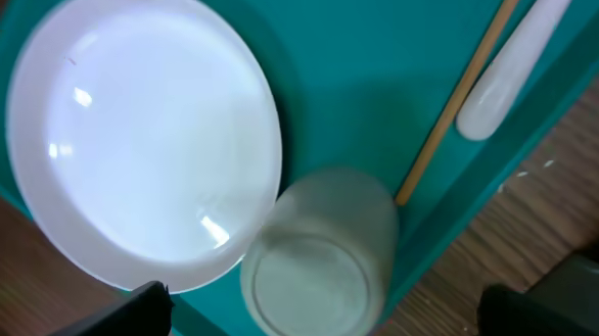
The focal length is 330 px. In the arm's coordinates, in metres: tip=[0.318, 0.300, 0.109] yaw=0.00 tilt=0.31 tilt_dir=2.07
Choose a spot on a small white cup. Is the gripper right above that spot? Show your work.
Small white cup: at (317, 267)
Where the gripper would land: (335, 264)
Gap right in the image ≈ -0.006 m
Gap up in the image ≈ -0.002 m
Image right, in the arm's axes = (cos(yaw), sin(yaw)) = (cos(0.00), sin(0.00)) = (1.000, 0.000)
Image up, in the arm's axes = (-sin(yaw), cos(yaw)) = (0.000, 1.000)
Move = gap right · image right + gap up · image up = -0.006 · (1.000, 0.000) + (-0.002) · (0.000, 1.000) = (-0.006, -0.002) m
New position = tip + move = (0.318, 0.300) + (-0.006, -0.002) = (0.312, 0.298) m
Length of the move = √((-0.006)² + (-0.002)²) = 0.006 m
Lined up (within 0.02 m)? 0.006 < 0.02, so yes
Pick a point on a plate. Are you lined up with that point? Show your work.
Plate: at (143, 140)
Where the gripper would land: (335, 264)
Gap right in the image ≈ -0.140 m
Gap up in the image ≈ 0.040 m
Image right, in the arm's axes = (cos(yaw), sin(yaw)) = (cos(0.00), sin(0.00)) = (1.000, 0.000)
Image up, in the arm's axes = (-sin(yaw), cos(yaw)) = (0.000, 1.000)
Move = gap right · image right + gap up · image up = -0.140 · (1.000, 0.000) + 0.040 · (0.000, 1.000) = (-0.140, 0.040) m
New position = tip + move = (0.318, 0.300) + (-0.140, 0.040) = (0.178, 0.340) m
Length of the move = √((-0.140)² + 0.040²) = 0.146 m
Lined up (within 0.02 m)? 0.146 ≥ 0.02, so no
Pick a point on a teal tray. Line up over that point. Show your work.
Teal tray: at (388, 79)
Where the gripper would land: (335, 264)
Gap right in the image ≈ 0.020 m
Gap up in the image ≈ 0.077 m
Image right, in the arm's axes = (cos(yaw), sin(yaw)) = (cos(0.00), sin(0.00)) = (1.000, 0.000)
Image up, in the arm's axes = (-sin(yaw), cos(yaw)) = (0.000, 1.000)
Move = gap right · image right + gap up · image up = 0.020 · (1.000, 0.000) + 0.077 · (0.000, 1.000) = (0.020, 0.077) m
New position = tip + move = (0.318, 0.300) + (0.020, 0.077) = (0.338, 0.377) m
Length of the move = √(0.020² + 0.077²) = 0.080 m
Lined up already (within 0.02 m)? 0.080 ≥ 0.02, so no
